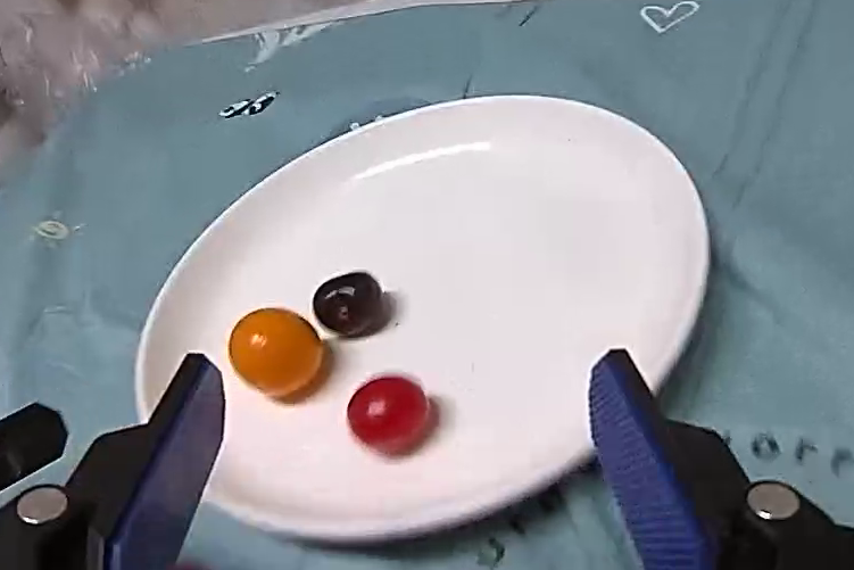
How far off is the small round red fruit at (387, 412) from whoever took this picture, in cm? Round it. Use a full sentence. From the lens, the small round red fruit at (387, 412) is about 24 centimeters away.
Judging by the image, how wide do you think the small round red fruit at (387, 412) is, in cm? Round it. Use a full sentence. The breadth of the small round red fruit at (387, 412) is about 3 centimeters.
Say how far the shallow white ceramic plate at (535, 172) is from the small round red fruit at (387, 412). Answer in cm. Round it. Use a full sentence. As the crow flies, the shallow white ceramic plate at (535, 172) to the small round red fruit at (387, 412) is 16 centimeters.
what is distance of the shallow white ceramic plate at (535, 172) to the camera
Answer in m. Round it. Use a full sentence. Seen from the camera, the shallow white ceramic plate at (535, 172) lies at a depth of 0.35 meters.
